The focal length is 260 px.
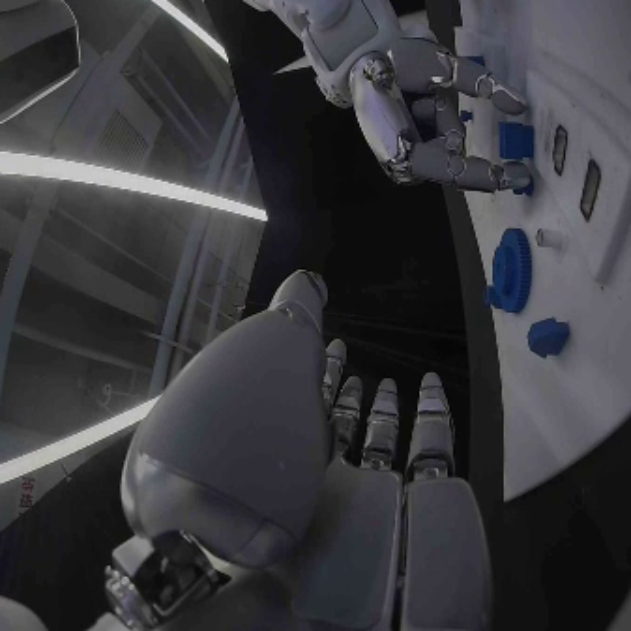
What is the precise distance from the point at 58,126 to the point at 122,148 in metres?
0.609

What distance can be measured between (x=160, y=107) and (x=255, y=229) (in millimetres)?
1629

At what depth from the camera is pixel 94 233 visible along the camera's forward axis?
1.510m

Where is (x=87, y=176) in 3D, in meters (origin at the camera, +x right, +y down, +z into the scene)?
(-1.309, -0.652, 0.989)

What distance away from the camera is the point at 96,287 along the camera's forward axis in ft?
5.108

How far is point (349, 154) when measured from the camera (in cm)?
136.8

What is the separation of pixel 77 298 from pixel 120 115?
1383mm

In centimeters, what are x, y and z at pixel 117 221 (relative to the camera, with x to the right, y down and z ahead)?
(-169.4, -64.9, 168.1)

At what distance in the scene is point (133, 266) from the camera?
1.868 meters

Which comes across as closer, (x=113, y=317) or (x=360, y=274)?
(x=360, y=274)

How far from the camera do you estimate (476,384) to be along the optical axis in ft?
1.034

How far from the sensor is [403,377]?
3.498 ft

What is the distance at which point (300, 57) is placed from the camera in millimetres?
1094

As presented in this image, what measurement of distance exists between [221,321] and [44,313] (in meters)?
1.764

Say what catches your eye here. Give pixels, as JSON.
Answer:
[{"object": "small blue peg", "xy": [515, 137]}]

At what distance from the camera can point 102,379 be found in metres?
1.711

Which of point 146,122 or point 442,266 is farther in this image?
point 146,122

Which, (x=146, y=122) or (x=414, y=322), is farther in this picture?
(x=146, y=122)
